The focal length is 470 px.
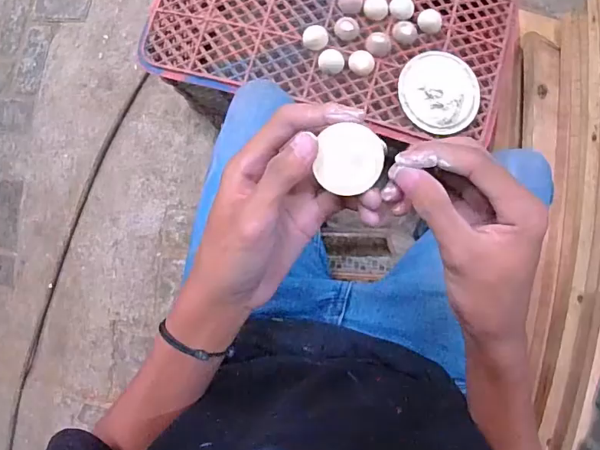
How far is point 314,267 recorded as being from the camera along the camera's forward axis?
0.529 m

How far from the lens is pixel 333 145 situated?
0.810ft

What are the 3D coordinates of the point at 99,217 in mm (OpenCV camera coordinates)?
(-480, -19, 1063)

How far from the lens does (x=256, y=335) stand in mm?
457

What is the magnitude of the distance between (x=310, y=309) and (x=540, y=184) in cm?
32.0

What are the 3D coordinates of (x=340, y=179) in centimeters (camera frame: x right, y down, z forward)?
(2.1, -2.4, 25.2)

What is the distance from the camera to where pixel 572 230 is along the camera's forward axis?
2.608 feet

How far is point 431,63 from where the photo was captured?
2.179 feet

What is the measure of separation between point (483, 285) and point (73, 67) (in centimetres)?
114.0

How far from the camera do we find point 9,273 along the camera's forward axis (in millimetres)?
1105

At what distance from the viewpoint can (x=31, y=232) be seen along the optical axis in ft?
3.563

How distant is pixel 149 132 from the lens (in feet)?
3.405

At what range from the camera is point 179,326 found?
11.25 inches

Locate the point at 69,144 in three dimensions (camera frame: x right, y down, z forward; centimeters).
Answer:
(-57.2, -20.1, 106.2)

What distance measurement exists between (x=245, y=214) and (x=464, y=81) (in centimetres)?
54.8
